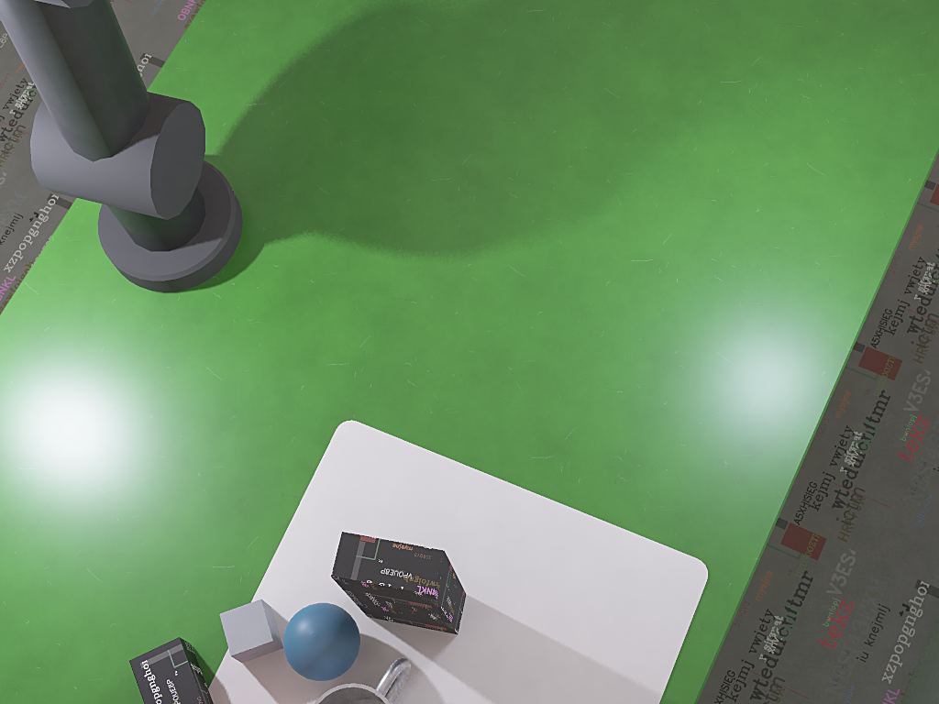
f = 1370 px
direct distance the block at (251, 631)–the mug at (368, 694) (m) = 0.12
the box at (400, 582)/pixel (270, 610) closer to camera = box at (400, 582)
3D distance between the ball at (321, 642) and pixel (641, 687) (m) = 0.28
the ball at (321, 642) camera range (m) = 1.16
